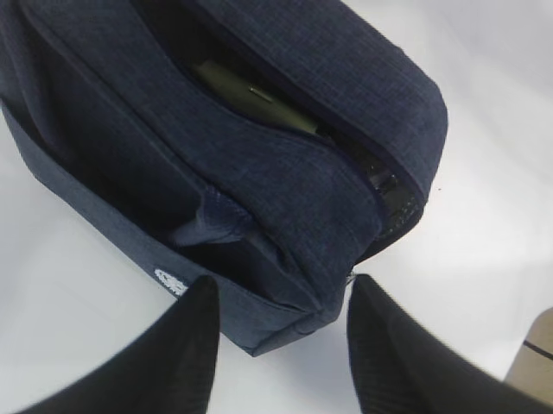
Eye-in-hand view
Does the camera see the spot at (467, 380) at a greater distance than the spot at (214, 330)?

no

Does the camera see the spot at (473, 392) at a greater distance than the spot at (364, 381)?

no

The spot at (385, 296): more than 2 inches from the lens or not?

yes

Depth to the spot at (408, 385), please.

2.8 inches

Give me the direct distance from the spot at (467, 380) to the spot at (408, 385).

0.4 inches

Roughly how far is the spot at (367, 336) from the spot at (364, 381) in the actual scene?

0.5 inches

